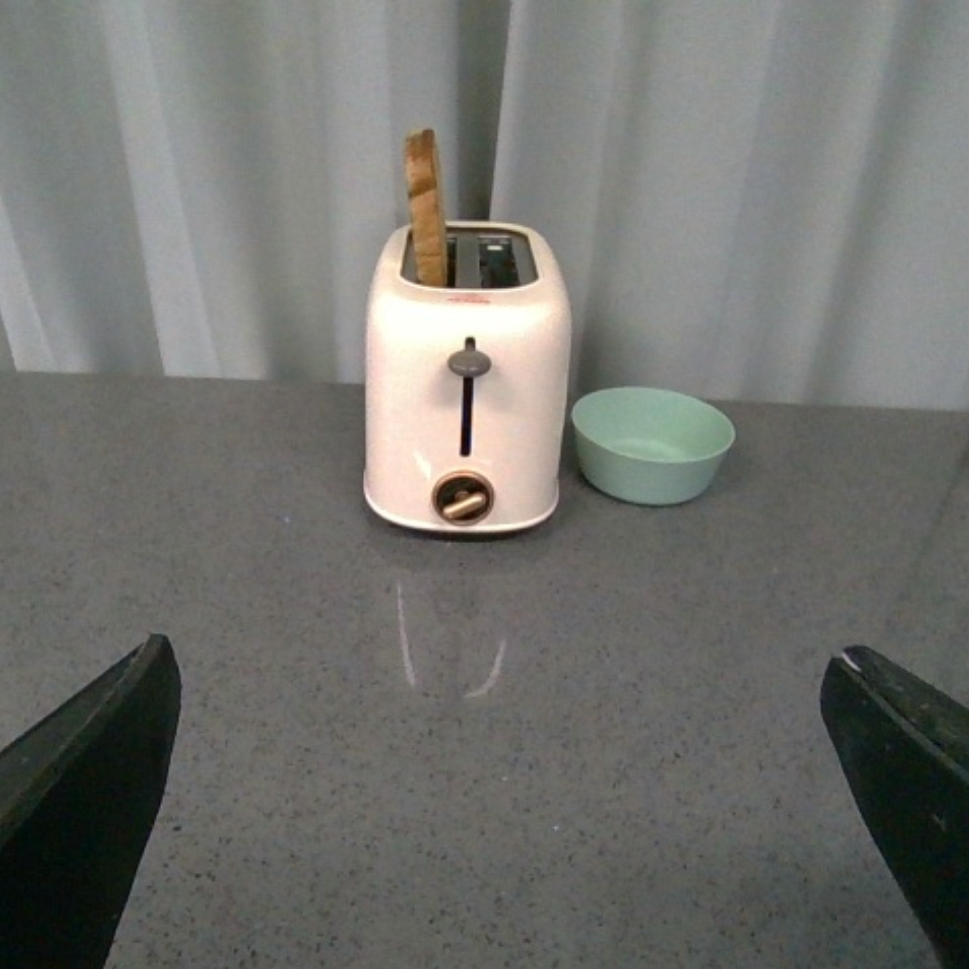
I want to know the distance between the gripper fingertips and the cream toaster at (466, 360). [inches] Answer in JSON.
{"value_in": 14.6}
